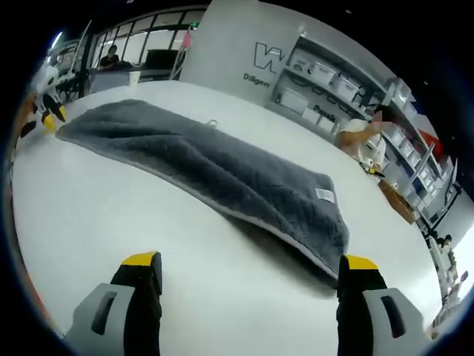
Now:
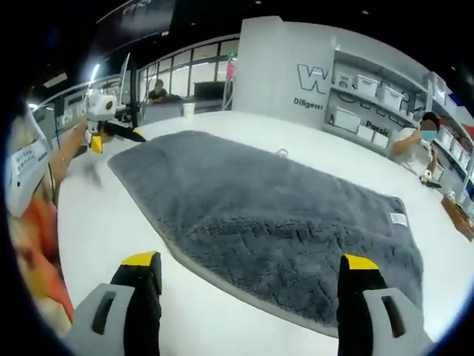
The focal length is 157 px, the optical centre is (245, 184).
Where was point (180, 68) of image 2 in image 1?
[138, 34]
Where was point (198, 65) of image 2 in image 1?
[156, 32]
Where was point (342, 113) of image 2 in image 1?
[291, 94]
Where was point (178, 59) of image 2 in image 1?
[138, 24]
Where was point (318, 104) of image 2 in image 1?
[267, 82]
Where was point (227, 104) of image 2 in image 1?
[175, 73]
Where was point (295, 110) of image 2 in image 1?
[243, 86]
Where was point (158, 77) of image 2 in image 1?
[114, 42]
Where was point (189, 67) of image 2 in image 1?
[147, 33]
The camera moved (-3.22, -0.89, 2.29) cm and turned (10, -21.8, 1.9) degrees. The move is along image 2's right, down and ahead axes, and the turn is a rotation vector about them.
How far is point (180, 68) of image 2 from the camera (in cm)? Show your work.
Match in image 1: (138, 34)
Lens distortion: too large to triangulate
Estimated depth ≈ 355.3 cm
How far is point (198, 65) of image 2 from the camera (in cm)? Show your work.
Match in image 1: (156, 32)
Lens distortion: too large to triangulate
Estimated depth ≈ 329.7 cm
